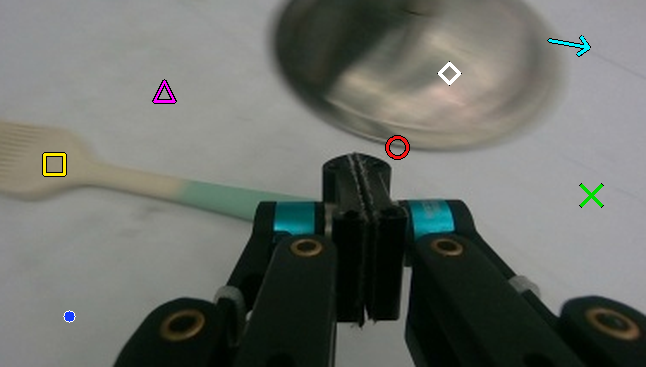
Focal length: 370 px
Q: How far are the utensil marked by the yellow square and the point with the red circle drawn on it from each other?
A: 0.143 m
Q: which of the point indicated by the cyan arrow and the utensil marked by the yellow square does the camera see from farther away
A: the point indicated by the cyan arrow
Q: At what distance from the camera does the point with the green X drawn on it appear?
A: 0.148 m
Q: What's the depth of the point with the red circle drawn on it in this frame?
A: 0.158 m
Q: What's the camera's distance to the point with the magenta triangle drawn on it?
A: 0.173 m
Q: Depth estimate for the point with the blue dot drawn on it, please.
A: 0.120 m
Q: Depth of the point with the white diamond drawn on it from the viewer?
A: 0.171 m
